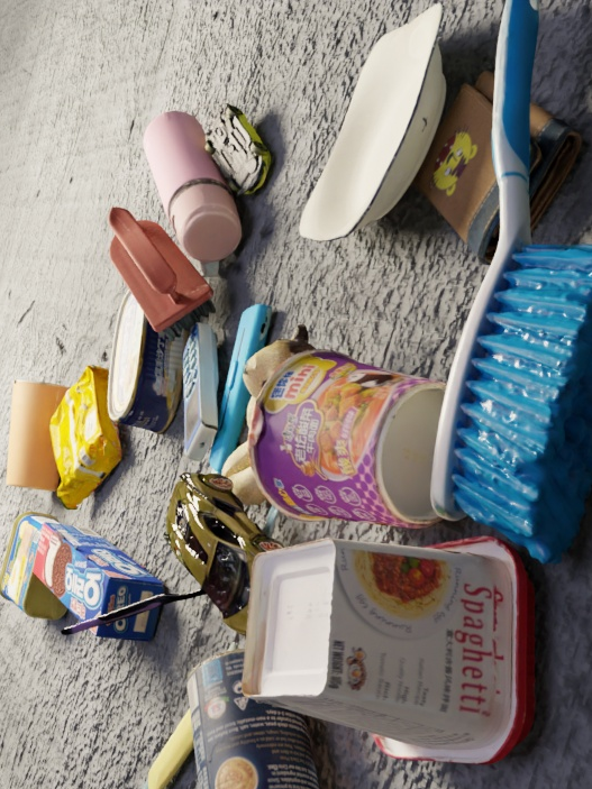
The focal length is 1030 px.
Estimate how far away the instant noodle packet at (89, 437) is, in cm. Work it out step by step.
Opposite edges: (97, 366), (70, 508)
Real span across the view ≈ 15.5 cm
Span in pixels = √((97 - 70)² + (508 - 366)²) = 145 px
Depth = focal length × real span / span in pixels = 1030 × 15.5 / 145 = 110.1 cm
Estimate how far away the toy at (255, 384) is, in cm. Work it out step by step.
Opposite edges: (302, 324), (246, 505)
Real span across the view ≈ 14.0 cm
Span in pixels = √((302 - 246)² + (505 - 324)²) = 189 px
Depth = focal length × real span / span in pixels = 1030 × 14.0 / 189 = 76.3 cm
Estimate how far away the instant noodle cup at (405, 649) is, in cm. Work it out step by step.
Opposite edges: (244, 649), (534, 649)
Real span across the view ≈ 15.1 cm
Span in pixels = 534 - 244 = 290 px
Depth = focal length × real span / span in pixels = 1030 × 15.1 / 290 = 53.6 cm
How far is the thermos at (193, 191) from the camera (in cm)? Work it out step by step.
Opposite edges: (162, 112), (221, 262)
Real span across the view ≈ 15.6 cm
Span in pixels = √((221 - 162)² + (262 - 112)²) = 161 px
Depth = focal length × real span / span in pixels = 1030 × 15.6 / 161 = 99.8 cm
